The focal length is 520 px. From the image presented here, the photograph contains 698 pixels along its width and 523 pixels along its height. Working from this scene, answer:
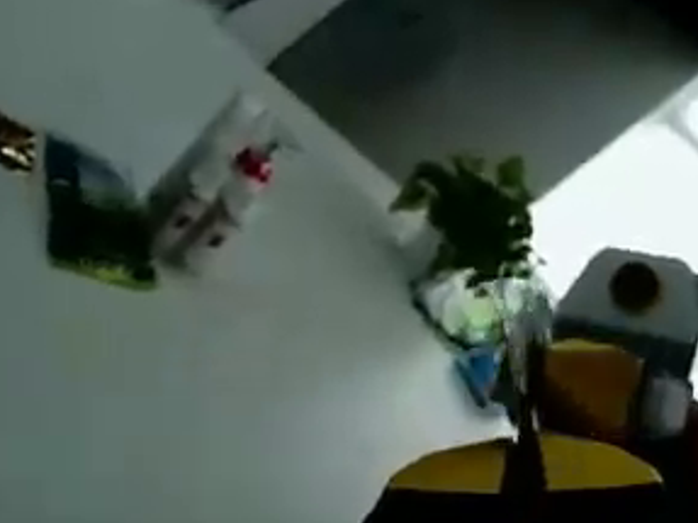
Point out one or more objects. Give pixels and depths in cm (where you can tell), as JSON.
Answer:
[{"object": "green pouch", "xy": [96, 217], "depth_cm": 43.6}, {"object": "small brown packet", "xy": [3, 137]}, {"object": "potted plant", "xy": [470, 215], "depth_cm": 121.0}, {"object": "skincare bottles", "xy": [224, 200], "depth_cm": 48.9}]

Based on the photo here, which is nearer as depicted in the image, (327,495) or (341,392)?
(327,495)

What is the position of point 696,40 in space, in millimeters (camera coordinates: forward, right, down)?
(2319, 1977, -1311)

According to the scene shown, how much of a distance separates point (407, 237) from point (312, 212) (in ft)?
1.882

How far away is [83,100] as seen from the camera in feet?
1.700

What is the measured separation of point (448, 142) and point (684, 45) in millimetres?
1566

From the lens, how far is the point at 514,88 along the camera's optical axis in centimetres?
284.4

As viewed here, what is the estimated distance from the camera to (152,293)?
1.498 feet

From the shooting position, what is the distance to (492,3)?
10.108 feet

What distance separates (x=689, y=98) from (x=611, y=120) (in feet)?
1.558

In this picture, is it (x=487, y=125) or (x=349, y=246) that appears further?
(x=487, y=125)

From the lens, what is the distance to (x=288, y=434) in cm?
48.6

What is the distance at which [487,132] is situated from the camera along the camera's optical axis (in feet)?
9.386

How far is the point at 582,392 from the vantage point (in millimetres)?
130

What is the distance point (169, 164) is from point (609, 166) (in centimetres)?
247.9

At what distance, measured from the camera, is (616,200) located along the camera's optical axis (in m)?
2.404

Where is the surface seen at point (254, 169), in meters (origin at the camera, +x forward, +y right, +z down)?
(0.501, -0.096, -0.087)

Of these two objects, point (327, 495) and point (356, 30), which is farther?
point (356, 30)
